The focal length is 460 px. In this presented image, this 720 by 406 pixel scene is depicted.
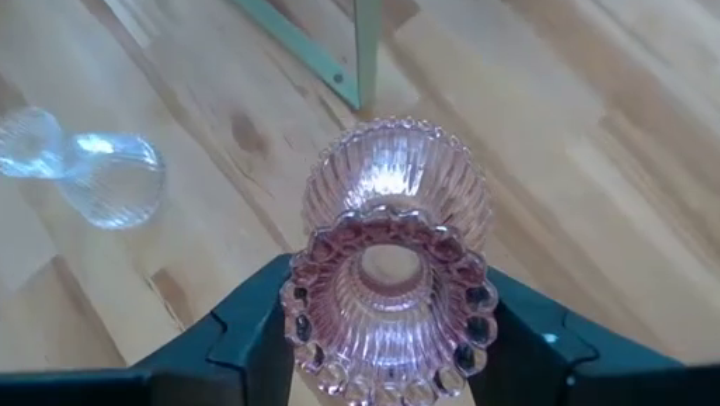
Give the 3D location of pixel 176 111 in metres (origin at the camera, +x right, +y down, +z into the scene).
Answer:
(-0.134, -0.066, 0.323)

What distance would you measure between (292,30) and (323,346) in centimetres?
29.2

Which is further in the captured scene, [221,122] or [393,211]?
[221,122]

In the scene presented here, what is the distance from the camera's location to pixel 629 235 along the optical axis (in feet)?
0.944

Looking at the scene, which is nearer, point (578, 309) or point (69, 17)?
point (578, 309)

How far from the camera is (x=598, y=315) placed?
0.281m

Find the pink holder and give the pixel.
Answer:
(388, 270)

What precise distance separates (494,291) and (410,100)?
0.248 metres

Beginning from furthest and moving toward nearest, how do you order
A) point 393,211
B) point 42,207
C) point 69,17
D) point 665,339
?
point 69,17 > point 42,207 > point 665,339 > point 393,211

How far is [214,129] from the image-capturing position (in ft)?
1.044

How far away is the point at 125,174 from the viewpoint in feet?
1.039

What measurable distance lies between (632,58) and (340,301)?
0.310 meters

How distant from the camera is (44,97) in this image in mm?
332

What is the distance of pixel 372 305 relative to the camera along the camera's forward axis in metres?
0.088

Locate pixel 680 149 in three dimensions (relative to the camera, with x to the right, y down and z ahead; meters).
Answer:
(0.202, -0.034, 0.295)

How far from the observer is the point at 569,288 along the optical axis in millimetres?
285

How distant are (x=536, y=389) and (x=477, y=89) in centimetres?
26.9

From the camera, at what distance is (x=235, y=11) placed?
0.334 metres
